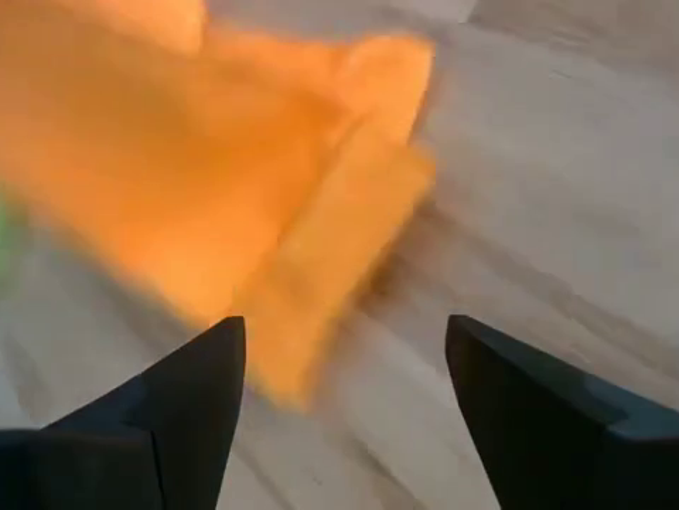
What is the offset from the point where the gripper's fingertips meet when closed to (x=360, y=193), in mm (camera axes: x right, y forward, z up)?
(5, 86, 45)

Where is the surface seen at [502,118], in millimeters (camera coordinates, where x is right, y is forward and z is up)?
(68, 195, 57)

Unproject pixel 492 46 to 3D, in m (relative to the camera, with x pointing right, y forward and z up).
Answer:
(0.067, 0.204, 0.091)

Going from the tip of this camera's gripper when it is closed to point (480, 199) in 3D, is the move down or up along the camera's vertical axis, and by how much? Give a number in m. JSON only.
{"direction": "up", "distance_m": 0.042}

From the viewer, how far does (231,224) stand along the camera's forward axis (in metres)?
0.206

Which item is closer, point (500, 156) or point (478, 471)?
point (478, 471)

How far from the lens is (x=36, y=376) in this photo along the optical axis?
31.2 centimetres

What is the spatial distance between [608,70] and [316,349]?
0.523ft

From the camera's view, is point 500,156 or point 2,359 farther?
point 2,359

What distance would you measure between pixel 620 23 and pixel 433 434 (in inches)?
6.83

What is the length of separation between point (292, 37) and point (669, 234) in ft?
0.687

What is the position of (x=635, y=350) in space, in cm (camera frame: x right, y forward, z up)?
(9.7, 15.7, -3.2)

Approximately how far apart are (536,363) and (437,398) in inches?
4.32

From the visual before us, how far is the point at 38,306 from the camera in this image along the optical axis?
0.330m

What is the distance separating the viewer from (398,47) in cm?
21.6

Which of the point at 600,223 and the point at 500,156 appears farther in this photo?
the point at 500,156

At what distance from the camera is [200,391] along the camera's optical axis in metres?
0.071

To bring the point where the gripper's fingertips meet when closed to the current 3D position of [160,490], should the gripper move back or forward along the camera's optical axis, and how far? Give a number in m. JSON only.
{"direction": "back", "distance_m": 0.052}

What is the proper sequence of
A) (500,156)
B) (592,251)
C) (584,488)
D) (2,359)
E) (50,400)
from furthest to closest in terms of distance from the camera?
(2,359), (50,400), (500,156), (592,251), (584,488)

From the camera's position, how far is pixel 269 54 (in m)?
0.252

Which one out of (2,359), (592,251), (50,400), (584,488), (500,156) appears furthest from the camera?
(2,359)

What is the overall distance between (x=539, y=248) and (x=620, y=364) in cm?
4.7

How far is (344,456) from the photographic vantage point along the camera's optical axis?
0.194 meters

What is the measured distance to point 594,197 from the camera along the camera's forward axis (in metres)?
0.173

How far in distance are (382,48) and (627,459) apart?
203 mm

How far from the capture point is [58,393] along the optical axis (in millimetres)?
296

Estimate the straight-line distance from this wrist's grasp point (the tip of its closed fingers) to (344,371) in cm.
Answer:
9.9
